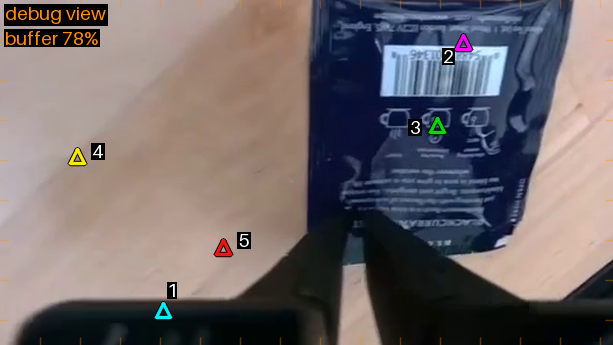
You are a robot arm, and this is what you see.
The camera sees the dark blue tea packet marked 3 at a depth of 3.6 inches.
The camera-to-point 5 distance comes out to 3.2 inches.
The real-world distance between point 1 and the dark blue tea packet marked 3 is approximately 3.0 inches.
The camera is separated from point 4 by 2.9 inches.
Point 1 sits 1.4 inches from the camera.
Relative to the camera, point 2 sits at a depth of 3.3 inches.
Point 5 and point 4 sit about 1.3 inches from each other.
